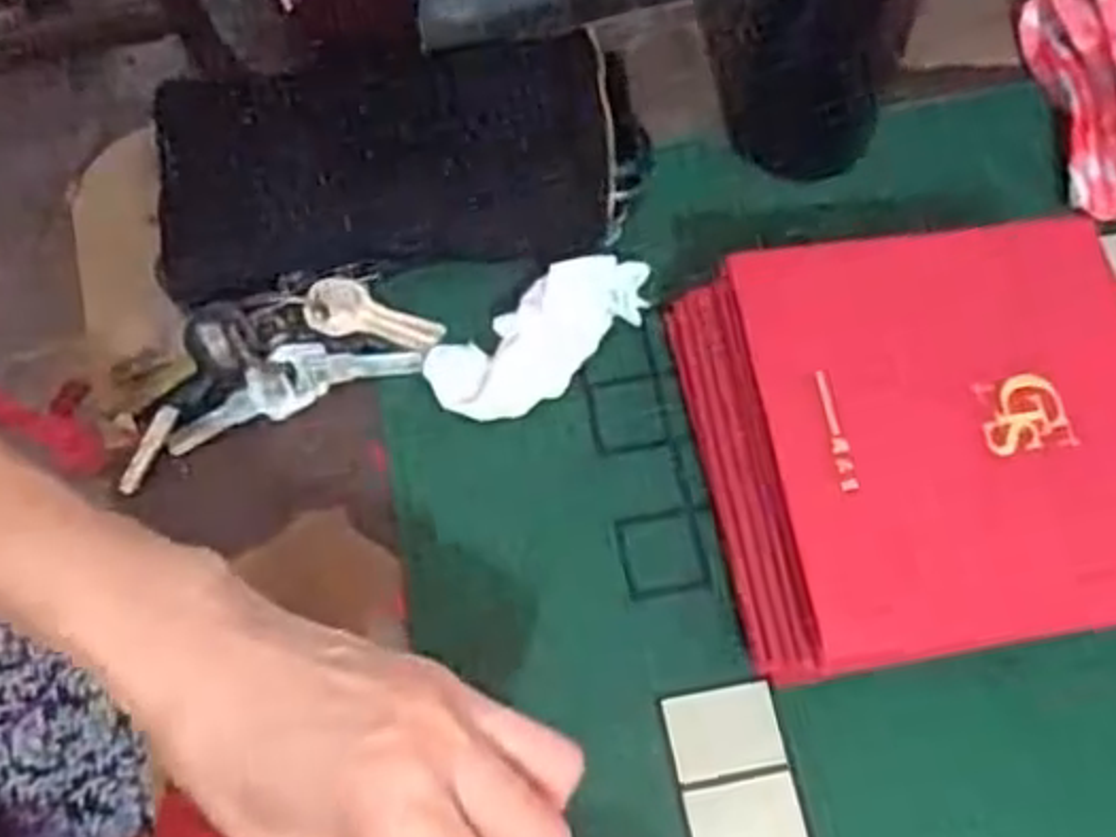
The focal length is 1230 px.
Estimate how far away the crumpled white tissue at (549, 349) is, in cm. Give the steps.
Edges: (443, 409), (650, 266)
Actual span ≈ 9.9 cm
Span in pixels = √((650 - 443)² + (409 - 266)²) = 252 px
Depth = focal length · actual span / span in pixels = 1230 · 9.9 / 252 = 48.3 cm
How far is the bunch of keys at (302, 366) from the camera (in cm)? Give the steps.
Edges: (122, 470), (447, 332)
Actual span ≈ 14.1 cm
Span in pixels = √((447 - 122)² + (470 - 332)²) = 353 px
Depth = focal length · actual span / span in pixels = 1230 · 14.1 / 353 = 49.1 cm
